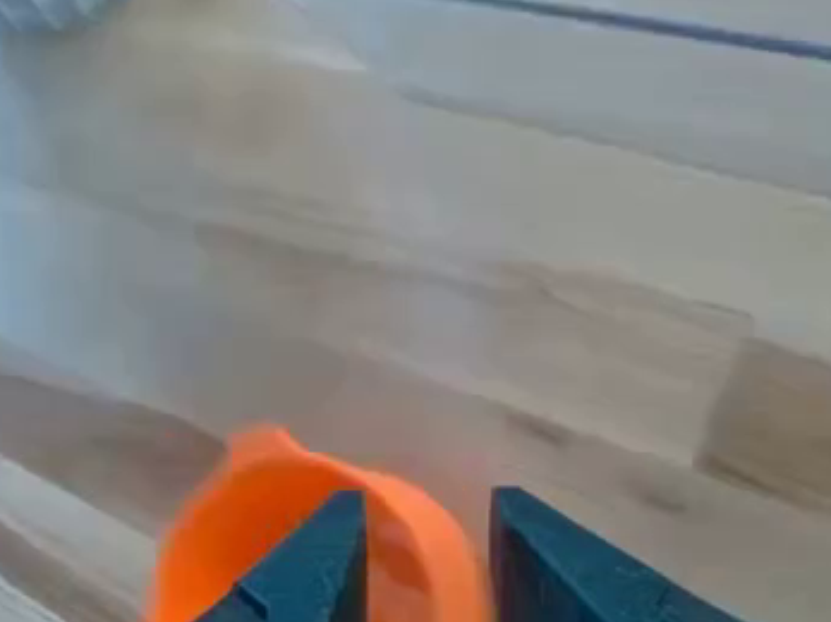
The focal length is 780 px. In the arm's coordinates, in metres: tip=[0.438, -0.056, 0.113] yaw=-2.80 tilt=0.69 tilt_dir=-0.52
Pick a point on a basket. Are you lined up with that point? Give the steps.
Basket: pixel (731, 53)
Where the gripper would land if lowered vertically: (606, 511)
Error right in the picture ≈ 0.040 m
Error up in the picture ≈ 0.126 m
Picture right, in the arm's axes = (cos(yaw), sin(yaw)) = (cos(-2.80), sin(-2.80)) = (-0.942, -0.335)
Picture up, in the arm's axes = (-sin(yaw), cos(yaw)) = (0.335, -0.942)
Move = error right · picture right + error up · picture up = 0.040 · (-0.942, -0.335) + 0.126 · (0.335, -0.942) = (0.005, -0.132) m
Goal = tip + move = (0.438, -0.056) + (0.005, -0.132) = (0.443, -0.188) m
Distance to move = √(0.005² + (-0.132)²) = 0.132 m
Lined up (within 0.02 m)? 0.132 ≥ 0.02, so no
